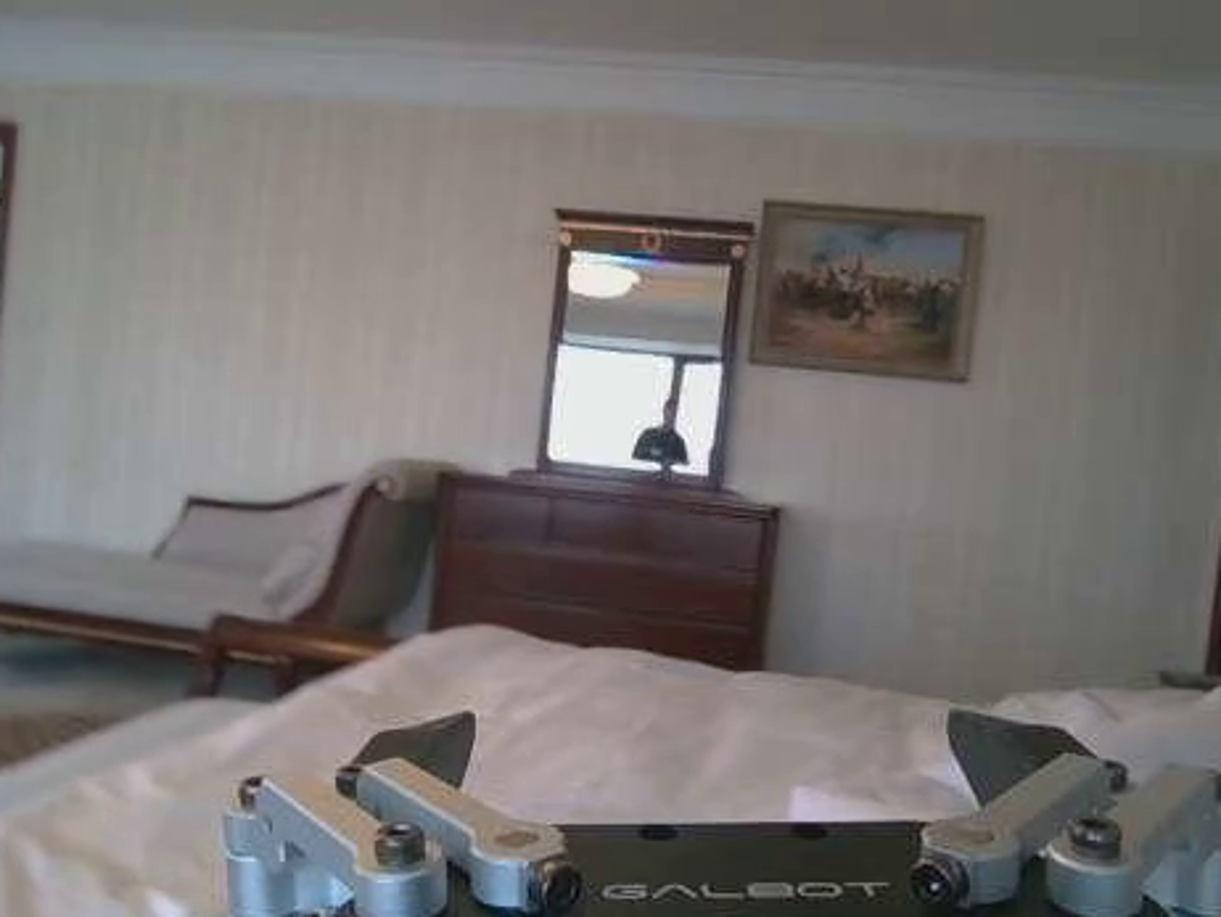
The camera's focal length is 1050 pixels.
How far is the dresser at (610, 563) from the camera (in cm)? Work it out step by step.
Actual size ≈ 109.5 cm
Edges: (438, 540), (771, 585)
Apparent size = sqrt((771 - 438)^2 + (585 - 540)^2) = 336 px
Depth = focal length * actual size / apparent size = 1050 * 109.5 / 336 = 342.2 cm
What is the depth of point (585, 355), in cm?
377.3
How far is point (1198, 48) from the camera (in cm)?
322.1
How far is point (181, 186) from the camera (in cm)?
396.4
